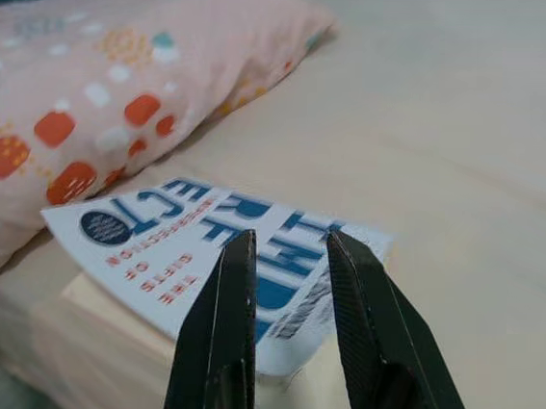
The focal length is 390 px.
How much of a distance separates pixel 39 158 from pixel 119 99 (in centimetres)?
9.0

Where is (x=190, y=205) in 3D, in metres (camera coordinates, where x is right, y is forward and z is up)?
(-0.071, 0.332, -0.001)

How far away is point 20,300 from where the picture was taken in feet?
1.031

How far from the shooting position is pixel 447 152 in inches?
14.24

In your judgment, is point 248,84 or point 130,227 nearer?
point 130,227

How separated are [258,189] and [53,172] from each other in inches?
6.96

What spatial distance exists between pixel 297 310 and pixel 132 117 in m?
0.249

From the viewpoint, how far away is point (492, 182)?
325 millimetres

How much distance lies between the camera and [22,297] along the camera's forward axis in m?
0.315

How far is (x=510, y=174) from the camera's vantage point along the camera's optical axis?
32.9 centimetres

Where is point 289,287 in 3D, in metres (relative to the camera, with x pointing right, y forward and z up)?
(0.010, 0.246, -0.051)

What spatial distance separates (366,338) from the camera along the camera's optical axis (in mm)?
75

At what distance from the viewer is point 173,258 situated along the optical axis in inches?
10.72

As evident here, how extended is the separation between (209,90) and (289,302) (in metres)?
0.279

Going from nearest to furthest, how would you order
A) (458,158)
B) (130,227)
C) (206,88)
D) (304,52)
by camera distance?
(130,227)
(458,158)
(206,88)
(304,52)

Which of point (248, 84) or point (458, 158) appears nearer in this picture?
point (458, 158)

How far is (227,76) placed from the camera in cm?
44.6

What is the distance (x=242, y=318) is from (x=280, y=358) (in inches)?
5.36

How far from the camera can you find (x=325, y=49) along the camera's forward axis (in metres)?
0.585

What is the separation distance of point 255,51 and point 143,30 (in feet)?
0.443

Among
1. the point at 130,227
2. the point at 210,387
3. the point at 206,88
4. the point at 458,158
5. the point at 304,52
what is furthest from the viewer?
the point at 304,52

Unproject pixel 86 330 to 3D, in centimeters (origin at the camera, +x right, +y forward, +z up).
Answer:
(-13.4, 28.0, -9.0)

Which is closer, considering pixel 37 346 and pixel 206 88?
pixel 37 346
